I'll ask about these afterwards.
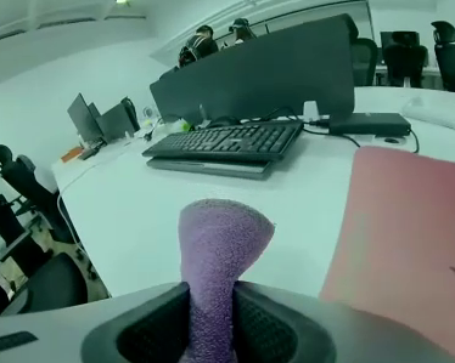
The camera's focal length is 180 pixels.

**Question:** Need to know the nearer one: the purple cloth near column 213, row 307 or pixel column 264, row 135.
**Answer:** The purple cloth near column 213, row 307

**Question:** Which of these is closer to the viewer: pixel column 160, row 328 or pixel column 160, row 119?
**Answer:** Pixel column 160, row 328

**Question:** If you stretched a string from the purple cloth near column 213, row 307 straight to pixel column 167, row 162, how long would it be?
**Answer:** 40.1cm

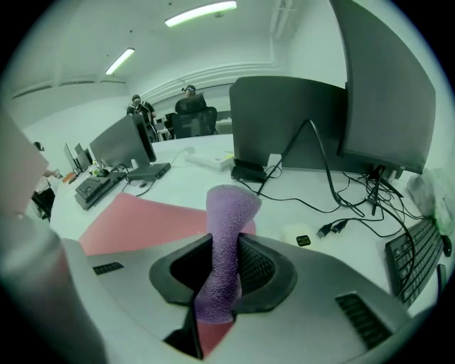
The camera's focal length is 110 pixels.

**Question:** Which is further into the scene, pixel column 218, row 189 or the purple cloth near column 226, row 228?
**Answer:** Pixel column 218, row 189

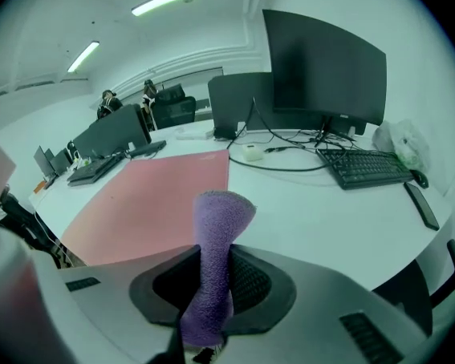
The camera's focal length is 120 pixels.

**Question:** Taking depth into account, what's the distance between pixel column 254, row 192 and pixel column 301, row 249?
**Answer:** 12.7cm

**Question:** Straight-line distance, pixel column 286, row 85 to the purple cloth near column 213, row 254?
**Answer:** 47.7cm

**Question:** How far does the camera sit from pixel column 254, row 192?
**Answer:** 23.2cm

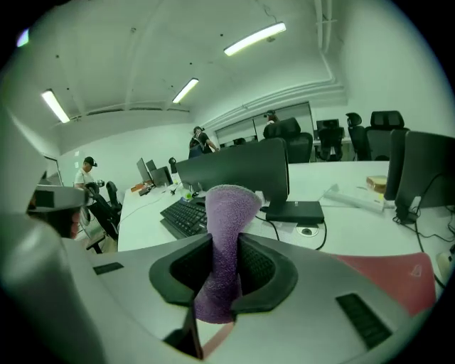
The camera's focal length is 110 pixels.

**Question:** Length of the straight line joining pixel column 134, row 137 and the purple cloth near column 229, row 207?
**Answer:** 427.3cm

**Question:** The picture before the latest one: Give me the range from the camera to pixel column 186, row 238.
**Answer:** 16.5cm

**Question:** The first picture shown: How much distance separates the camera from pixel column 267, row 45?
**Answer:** 43.0cm

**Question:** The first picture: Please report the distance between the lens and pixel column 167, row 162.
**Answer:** 43.8cm

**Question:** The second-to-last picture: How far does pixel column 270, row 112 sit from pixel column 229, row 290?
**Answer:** 56.6cm

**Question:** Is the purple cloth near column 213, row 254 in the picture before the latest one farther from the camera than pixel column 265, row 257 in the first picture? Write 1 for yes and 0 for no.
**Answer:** 0

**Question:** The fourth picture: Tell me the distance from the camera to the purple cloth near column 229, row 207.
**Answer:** 10.1cm

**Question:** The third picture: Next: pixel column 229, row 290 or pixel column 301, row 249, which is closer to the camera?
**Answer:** Pixel column 229, row 290

